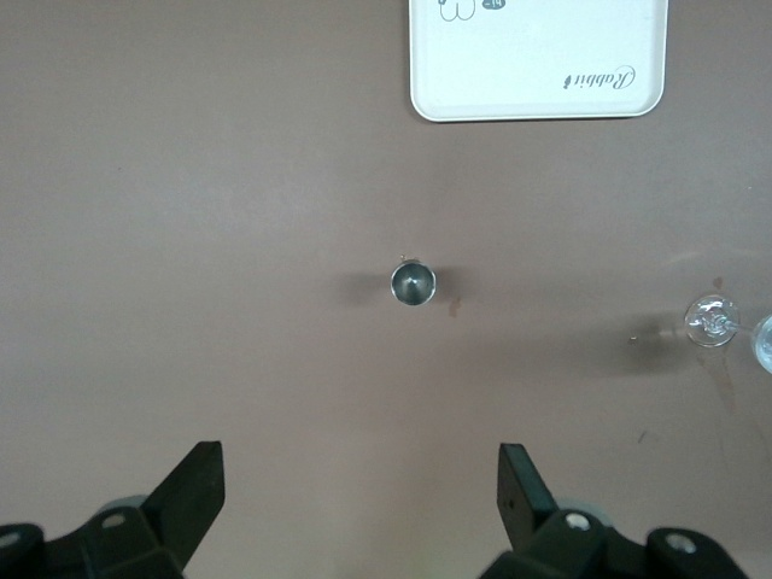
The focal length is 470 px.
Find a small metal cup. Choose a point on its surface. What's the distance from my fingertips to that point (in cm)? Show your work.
Where the fingertips would meet: pixel (360, 471), depth: about 16.4 cm
Small metal cup: pixel (414, 282), depth: about 55.2 cm
Ahead = object depth - fingertip depth = 55.2 - 16.4 = 38.8 cm
Right of the fingertips: about 3.9 cm
Down from the fingertips: about -7.6 cm
Straight-line distance = sqrt(ahead^2 + right^2 + down^2) = sqrt(38.8^2 + 3.9^2 + (-7.6)^2) = 39.7 cm
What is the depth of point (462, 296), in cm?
61.3
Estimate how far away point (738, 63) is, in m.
0.57
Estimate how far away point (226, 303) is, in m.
0.62
